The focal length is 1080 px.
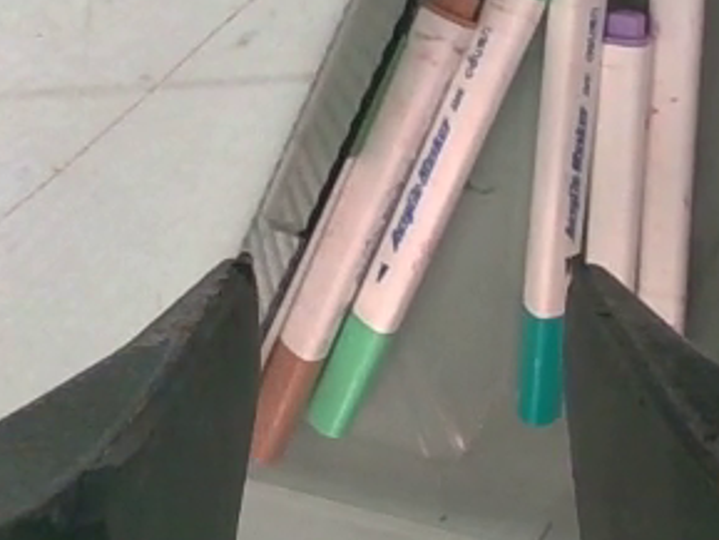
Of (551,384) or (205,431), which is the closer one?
(205,431)

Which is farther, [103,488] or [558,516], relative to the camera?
[558,516]

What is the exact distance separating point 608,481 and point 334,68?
5.46 inches

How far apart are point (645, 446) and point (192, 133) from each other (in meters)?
0.17

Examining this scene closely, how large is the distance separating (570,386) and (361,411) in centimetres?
14.5

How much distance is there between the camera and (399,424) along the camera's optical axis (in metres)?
0.29

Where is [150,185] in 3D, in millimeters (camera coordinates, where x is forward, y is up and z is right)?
(252, 20, -48)

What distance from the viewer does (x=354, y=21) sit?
0.23 metres

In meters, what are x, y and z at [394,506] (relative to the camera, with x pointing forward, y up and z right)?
(0.296, -0.063, 0.010)

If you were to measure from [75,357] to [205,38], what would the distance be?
0.08m

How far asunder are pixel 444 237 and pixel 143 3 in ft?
0.30

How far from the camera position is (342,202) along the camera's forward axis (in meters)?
0.25

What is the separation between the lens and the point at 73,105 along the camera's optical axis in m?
0.24

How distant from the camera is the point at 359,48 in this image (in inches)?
8.55

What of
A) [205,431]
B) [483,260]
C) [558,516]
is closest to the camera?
[205,431]

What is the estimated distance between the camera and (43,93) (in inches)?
9.44

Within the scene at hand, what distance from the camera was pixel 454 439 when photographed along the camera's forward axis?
0.29 metres

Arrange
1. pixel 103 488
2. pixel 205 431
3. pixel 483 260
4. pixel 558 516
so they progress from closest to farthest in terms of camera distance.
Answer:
pixel 103 488 < pixel 205 431 < pixel 483 260 < pixel 558 516

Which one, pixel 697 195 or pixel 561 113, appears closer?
pixel 561 113

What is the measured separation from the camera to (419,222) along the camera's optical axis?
0.811ft

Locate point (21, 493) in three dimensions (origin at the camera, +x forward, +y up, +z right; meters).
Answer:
(0.076, -0.015, -0.023)

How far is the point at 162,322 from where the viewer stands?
12.2 cm
